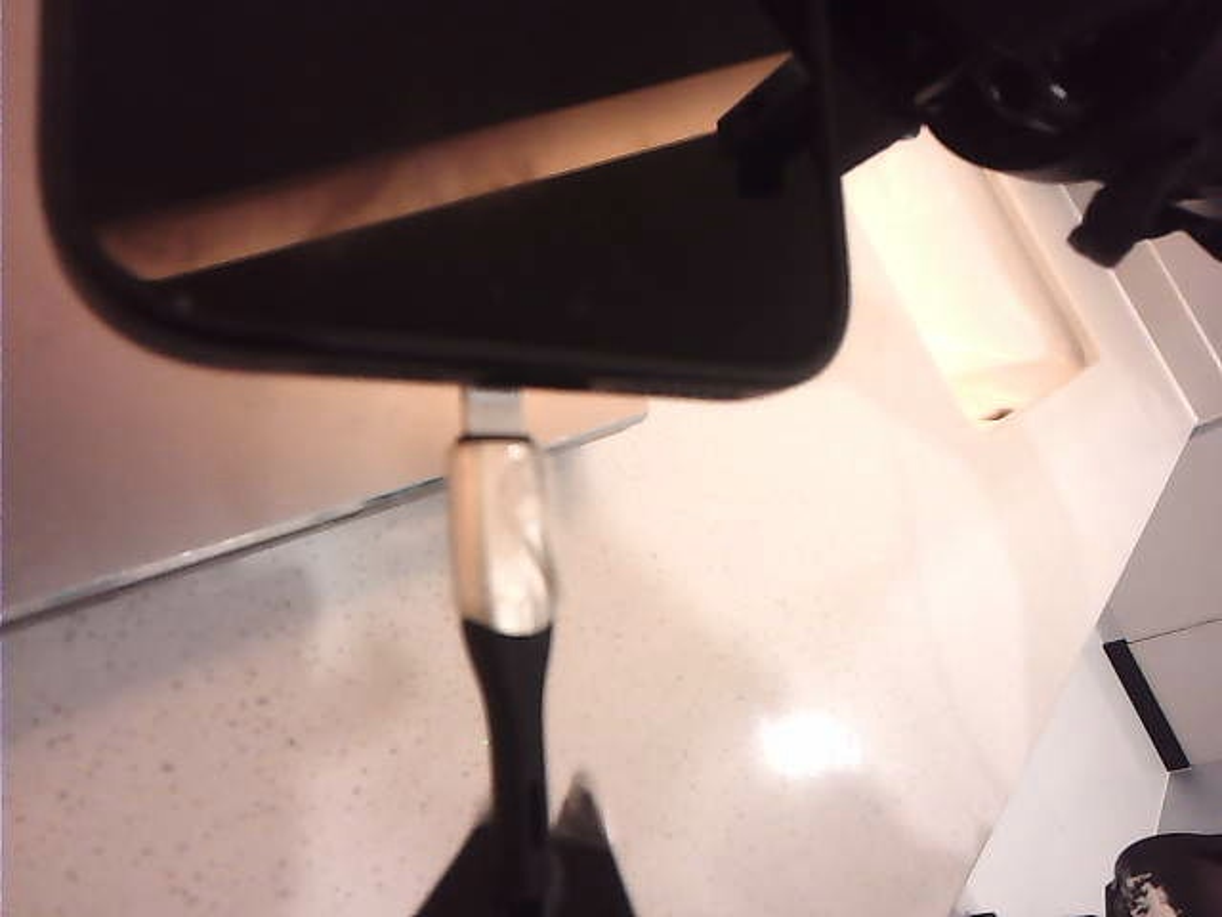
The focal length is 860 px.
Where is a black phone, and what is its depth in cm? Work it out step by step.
Location: (482, 191)
Edges: (44, 198), (839, 198)
Apparent size = 839 - 44 = 795 px
True size ~ 7.7 cm
Distance = focal length * true size / apparent size = 860 * 7.7 / 795 = 8.3 cm
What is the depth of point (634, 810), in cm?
23.0
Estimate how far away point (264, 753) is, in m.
0.172
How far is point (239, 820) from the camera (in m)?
0.164
